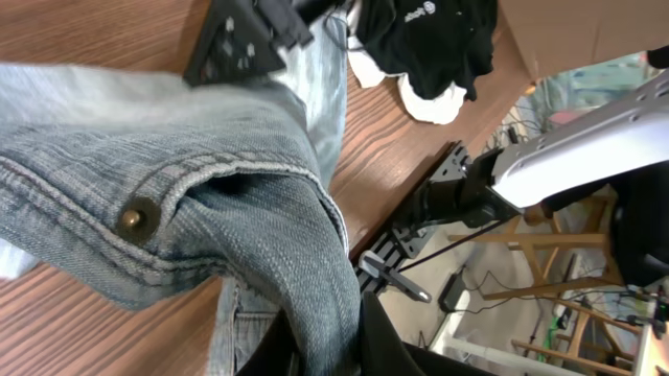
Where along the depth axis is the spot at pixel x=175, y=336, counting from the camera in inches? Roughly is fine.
13

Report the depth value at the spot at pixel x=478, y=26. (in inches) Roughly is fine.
25

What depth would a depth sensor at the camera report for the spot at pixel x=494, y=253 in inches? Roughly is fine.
80

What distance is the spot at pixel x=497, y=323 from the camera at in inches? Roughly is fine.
77

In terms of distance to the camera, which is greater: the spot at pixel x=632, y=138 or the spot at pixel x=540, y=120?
spot at pixel x=540, y=120

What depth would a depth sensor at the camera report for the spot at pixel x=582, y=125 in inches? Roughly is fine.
13

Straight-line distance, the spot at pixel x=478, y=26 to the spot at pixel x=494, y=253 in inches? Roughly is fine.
67

